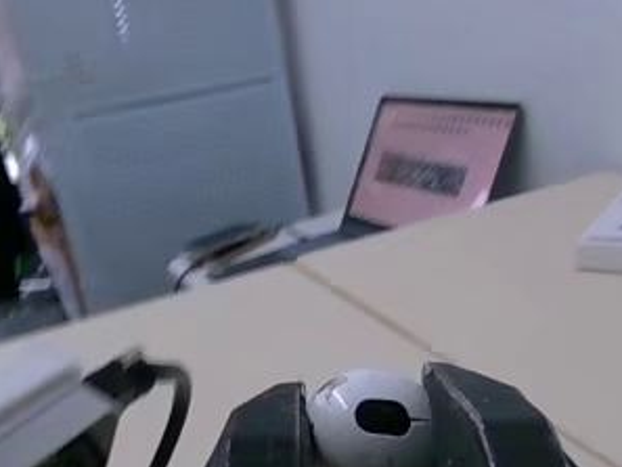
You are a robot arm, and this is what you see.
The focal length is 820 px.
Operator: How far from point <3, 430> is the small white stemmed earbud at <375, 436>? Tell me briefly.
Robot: Looks like 0.097 m.
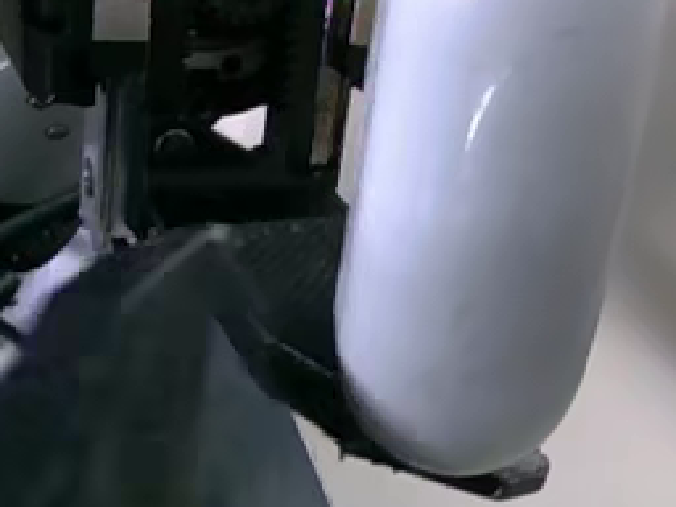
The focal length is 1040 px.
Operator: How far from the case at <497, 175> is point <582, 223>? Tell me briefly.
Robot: Looks like 0.008 m.
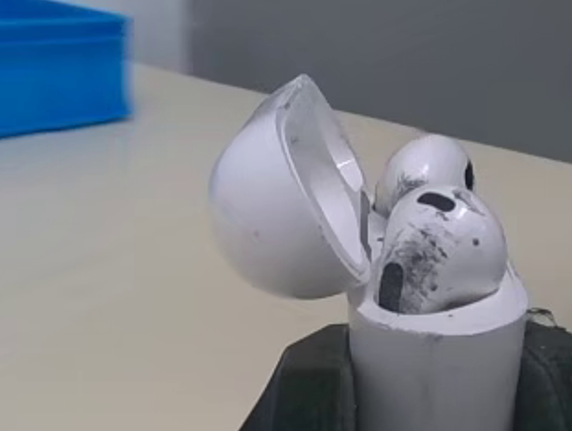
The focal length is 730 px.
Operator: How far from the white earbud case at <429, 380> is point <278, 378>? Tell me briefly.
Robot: Looks like 0.016 m.
